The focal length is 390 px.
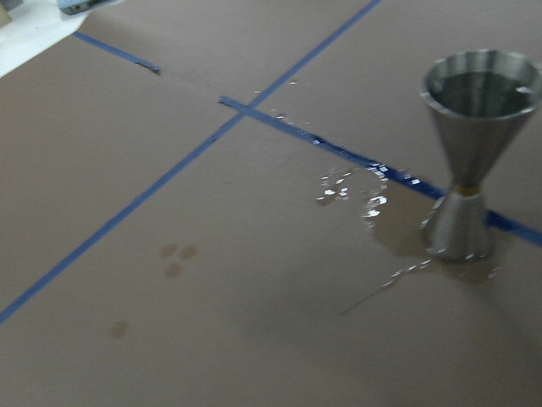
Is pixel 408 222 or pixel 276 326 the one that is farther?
pixel 408 222

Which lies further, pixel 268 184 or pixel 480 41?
pixel 480 41

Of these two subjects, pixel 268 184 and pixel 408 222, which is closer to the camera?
pixel 408 222

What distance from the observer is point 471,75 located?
0.596 feet

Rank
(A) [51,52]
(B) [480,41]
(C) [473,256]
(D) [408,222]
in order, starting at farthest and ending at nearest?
(A) [51,52], (B) [480,41], (D) [408,222], (C) [473,256]

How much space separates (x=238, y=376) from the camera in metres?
0.230

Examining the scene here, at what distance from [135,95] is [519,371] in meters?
0.432

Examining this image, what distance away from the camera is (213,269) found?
279mm

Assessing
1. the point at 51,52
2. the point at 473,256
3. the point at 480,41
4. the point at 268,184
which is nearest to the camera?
the point at 473,256

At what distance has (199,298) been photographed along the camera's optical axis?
0.268 meters

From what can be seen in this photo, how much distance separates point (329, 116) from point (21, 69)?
1.576ft

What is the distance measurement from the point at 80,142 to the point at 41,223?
0.105 metres

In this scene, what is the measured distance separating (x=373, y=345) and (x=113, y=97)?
1.293ft

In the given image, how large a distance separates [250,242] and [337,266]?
0.217 ft

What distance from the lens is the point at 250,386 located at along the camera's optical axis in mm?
225

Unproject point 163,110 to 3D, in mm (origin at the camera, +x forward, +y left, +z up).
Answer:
(417, 114, 101)

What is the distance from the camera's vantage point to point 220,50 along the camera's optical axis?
0.469 meters

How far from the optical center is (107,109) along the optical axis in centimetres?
44.5

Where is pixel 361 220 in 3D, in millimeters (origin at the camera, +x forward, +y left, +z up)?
(276, -63, -10)

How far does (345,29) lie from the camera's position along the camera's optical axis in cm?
43.5

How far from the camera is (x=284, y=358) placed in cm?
23.0

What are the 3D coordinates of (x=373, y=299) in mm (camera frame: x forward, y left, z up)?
(239, -62, -57)
